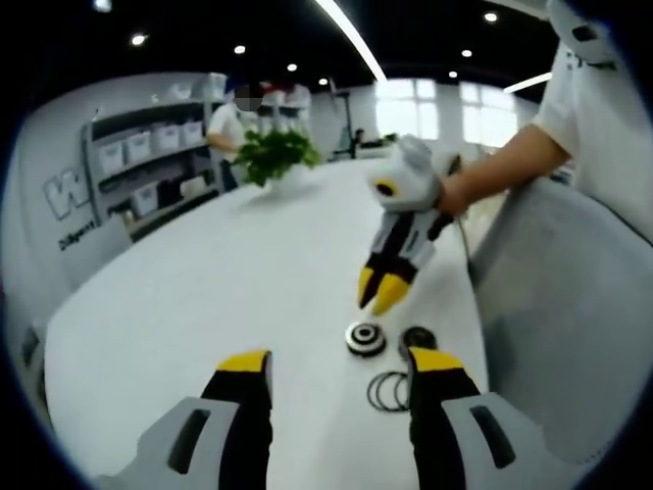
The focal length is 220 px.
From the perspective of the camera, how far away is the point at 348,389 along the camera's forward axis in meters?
0.180

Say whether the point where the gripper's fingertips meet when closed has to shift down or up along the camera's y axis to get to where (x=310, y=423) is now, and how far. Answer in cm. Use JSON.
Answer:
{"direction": "down", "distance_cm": 9.6}

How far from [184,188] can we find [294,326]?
2.442m

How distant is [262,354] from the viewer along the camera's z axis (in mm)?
96

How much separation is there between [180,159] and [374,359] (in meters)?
2.955

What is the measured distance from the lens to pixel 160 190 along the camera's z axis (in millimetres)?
1635

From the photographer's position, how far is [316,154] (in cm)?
83.5

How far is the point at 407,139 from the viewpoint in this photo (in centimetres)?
19.8

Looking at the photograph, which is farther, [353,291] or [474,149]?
[474,149]

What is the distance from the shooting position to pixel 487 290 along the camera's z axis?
11.10 inches

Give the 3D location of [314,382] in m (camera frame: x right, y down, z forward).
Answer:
(-0.019, 0.131, 0.191)

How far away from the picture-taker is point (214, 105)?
1868 mm

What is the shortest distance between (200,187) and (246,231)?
2180 millimetres

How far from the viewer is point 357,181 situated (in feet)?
3.195

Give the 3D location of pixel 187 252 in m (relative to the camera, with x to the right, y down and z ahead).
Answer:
(-0.410, 0.001, 0.510)

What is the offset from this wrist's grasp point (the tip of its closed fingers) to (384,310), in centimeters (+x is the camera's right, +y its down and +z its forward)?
(5.0, 0.3, 10.4)

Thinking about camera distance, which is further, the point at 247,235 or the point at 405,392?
the point at 247,235

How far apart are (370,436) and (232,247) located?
48.9 cm

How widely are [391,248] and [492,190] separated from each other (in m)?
0.182

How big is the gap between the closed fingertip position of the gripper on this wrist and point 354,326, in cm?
11.8

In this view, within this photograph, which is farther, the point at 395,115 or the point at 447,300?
the point at 395,115

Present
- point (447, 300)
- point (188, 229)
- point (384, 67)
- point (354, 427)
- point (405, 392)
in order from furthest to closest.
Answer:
point (384, 67) → point (188, 229) → point (447, 300) → point (405, 392) → point (354, 427)

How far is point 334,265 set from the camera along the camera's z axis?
37.7cm

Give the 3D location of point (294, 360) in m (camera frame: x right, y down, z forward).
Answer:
(-0.043, 0.120, 0.216)

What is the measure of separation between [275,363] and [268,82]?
4.428 metres

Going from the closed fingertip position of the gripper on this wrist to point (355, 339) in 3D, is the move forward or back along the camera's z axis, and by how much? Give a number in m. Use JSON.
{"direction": "forward", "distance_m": 0.098}

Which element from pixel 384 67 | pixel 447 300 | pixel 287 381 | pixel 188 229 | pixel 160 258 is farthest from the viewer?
pixel 384 67
